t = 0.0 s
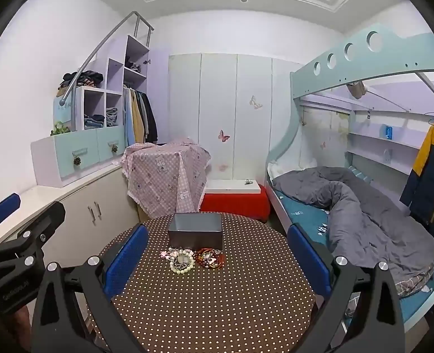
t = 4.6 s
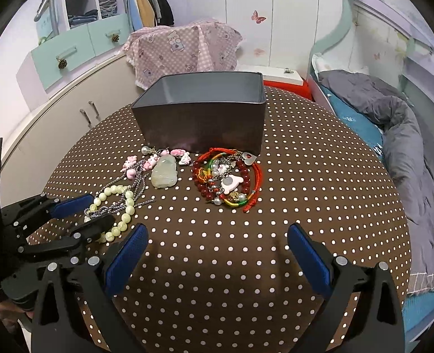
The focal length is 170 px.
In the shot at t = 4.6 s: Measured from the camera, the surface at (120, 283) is 6 centimetres away.
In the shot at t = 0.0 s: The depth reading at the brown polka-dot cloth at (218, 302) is 28 centimetres.
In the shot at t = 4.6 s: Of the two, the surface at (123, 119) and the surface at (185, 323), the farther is the surface at (123, 119).
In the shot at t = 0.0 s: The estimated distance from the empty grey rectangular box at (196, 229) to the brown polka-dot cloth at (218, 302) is 20 centimetres.
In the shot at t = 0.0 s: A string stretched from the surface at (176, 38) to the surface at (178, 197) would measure 179 centimetres.
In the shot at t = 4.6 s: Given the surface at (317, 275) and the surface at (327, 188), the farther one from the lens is the surface at (327, 188).
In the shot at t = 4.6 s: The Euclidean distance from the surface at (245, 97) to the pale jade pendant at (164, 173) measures 15 centimetres.
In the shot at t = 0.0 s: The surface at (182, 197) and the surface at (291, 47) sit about 203 centimetres from each other.
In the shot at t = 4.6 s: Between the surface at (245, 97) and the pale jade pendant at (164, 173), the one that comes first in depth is the pale jade pendant at (164, 173).
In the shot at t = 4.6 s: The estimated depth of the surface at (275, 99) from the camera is 28 centimetres.
